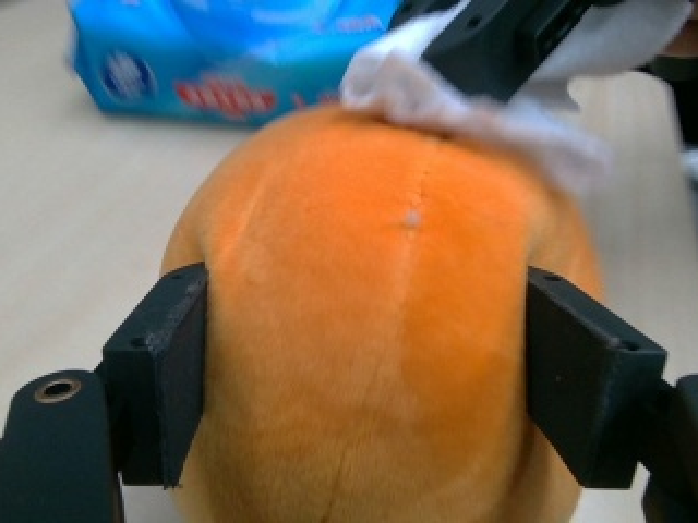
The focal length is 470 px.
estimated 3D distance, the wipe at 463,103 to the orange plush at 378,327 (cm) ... 6
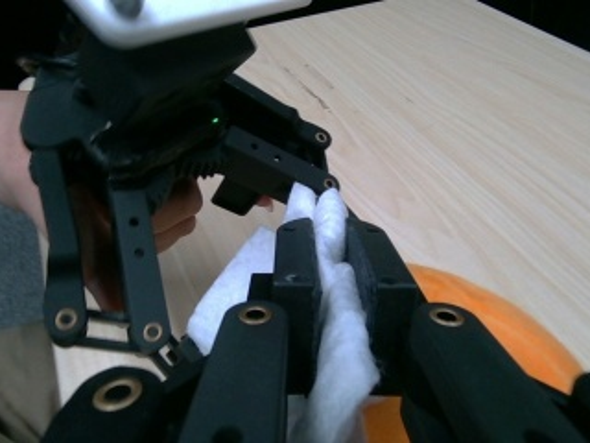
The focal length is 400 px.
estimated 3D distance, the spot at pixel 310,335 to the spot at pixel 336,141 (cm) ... 29
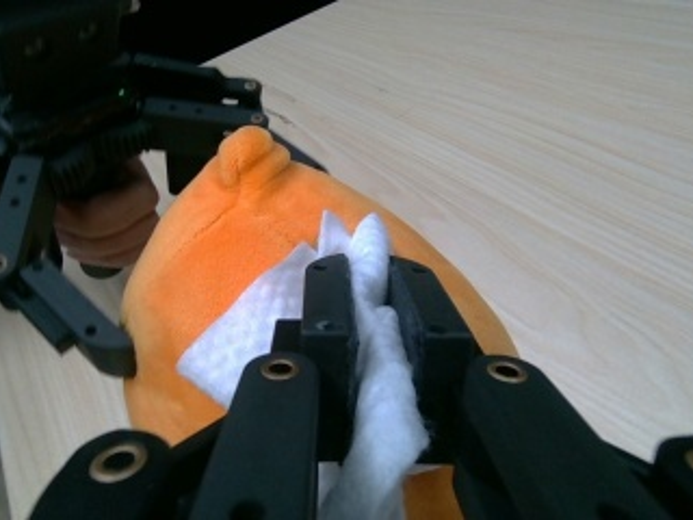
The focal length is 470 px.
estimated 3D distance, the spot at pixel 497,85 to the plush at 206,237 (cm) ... 33
